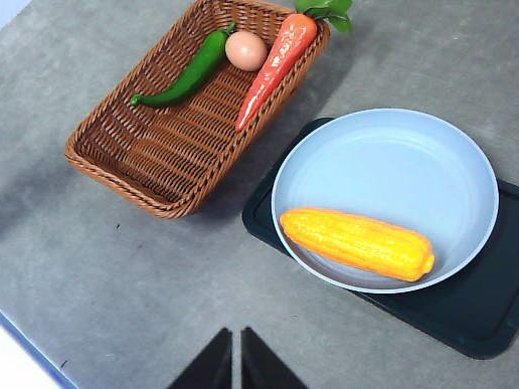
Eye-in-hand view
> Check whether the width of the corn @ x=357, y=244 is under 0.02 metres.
no
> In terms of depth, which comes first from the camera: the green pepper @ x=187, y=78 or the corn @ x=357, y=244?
the corn
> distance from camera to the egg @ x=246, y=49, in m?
about 0.538 metres
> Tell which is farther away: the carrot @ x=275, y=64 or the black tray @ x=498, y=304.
the carrot
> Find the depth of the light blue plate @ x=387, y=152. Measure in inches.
about 18.3 inches
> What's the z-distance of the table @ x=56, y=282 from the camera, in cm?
about 50.6 centimetres
